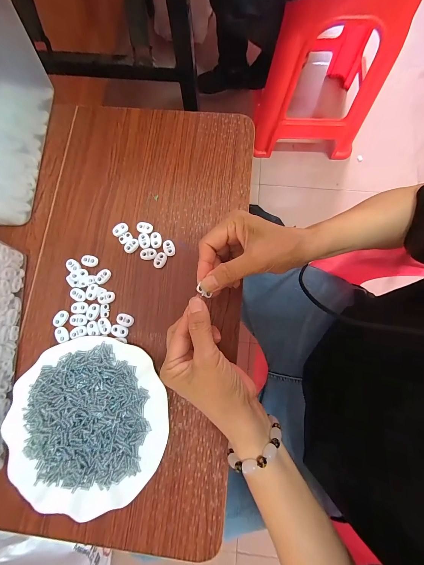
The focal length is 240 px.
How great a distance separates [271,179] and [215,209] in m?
0.69

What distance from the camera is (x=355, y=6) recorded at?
53.9cm

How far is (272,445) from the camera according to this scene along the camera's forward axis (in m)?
0.21

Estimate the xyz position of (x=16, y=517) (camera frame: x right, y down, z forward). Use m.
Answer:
(-0.240, 0.288, 0.296)

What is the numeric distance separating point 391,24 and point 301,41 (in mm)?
208

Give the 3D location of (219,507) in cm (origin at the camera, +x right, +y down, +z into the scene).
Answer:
(0.9, 25.9, 27.9)

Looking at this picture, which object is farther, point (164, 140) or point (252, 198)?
point (252, 198)

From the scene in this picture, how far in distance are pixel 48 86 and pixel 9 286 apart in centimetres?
33.1

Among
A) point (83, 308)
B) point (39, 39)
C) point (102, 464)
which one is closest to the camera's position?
point (102, 464)

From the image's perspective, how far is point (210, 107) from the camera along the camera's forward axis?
0.99 m

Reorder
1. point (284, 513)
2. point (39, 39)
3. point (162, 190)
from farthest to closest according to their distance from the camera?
point (39, 39) → point (162, 190) → point (284, 513)

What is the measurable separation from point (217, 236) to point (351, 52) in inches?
44.64

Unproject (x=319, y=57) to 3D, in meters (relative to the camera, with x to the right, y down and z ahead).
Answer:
(0.438, -0.921, 0.976)

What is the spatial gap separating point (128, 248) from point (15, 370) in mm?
216

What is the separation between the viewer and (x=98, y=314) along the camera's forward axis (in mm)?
320

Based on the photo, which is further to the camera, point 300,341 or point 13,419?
point 300,341

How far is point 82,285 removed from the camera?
326 mm

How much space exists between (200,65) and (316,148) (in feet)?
2.18

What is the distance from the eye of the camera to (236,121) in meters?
0.37

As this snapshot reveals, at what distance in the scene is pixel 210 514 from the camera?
27.6cm

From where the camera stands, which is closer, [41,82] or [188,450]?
[188,450]

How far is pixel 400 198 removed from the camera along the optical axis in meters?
0.30

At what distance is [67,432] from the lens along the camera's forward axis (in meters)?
0.28
